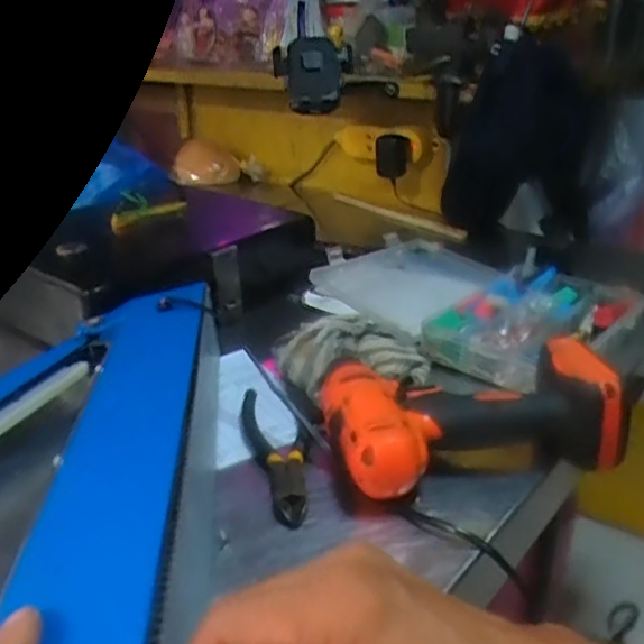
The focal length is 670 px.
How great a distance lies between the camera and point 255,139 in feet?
3.896

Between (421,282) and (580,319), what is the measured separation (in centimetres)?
16.6

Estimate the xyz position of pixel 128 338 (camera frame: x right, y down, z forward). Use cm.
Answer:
(-14.4, 1.2, 49.5)

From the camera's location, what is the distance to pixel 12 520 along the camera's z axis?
0.404 meters

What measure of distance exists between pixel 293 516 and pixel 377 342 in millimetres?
205

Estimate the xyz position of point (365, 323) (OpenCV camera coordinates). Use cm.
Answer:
(3.8, 0.1, 58.2)

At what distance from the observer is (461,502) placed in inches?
16.14

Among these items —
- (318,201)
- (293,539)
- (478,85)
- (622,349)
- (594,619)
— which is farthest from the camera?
(594,619)

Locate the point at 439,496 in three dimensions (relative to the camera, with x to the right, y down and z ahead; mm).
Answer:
(73, 108, 413)

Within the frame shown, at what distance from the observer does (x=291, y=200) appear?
118.3cm

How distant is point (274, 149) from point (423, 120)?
13.56 inches

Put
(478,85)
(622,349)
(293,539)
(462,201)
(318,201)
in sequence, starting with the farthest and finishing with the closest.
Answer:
(318,201) > (462,201) > (478,85) > (622,349) > (293,539)

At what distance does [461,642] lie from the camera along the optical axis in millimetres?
208

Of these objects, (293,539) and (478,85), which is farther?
(478,85)

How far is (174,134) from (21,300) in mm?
765

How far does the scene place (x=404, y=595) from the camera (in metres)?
0.213

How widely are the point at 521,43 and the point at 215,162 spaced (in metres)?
0.575

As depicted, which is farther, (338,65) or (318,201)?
(318,201)

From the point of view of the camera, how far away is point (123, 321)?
52.7cm

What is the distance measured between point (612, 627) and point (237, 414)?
103.6cm

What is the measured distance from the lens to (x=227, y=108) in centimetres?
119.1

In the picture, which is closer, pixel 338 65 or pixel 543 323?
pixel 543 323

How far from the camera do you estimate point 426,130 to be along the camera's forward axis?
926mm
